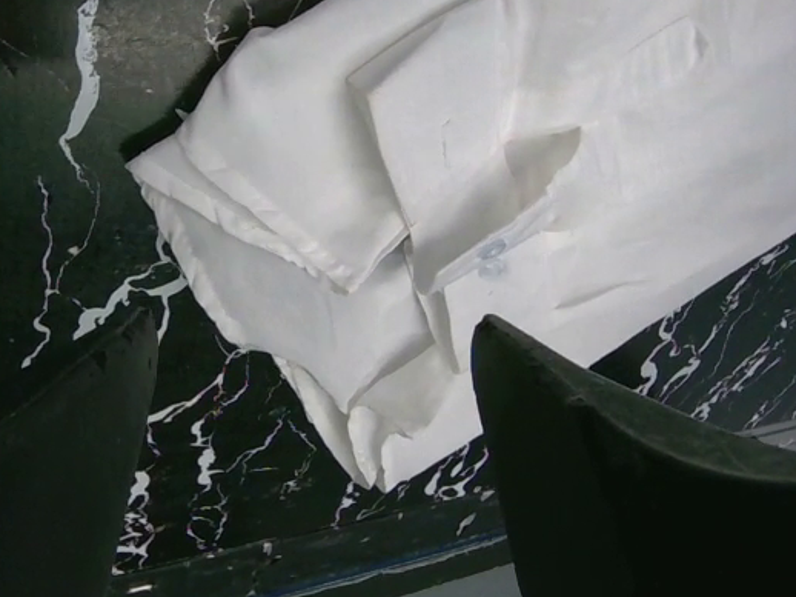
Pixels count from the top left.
### After a 6.8 cm push forward along its pointing axis, is the end effector still shy of the white cloth at 638,70?
A) No
B) Yes
B)

### Identify whether the white cloth at 638,70 is left or right of the gripper in the image.
A) right
B) left
A)

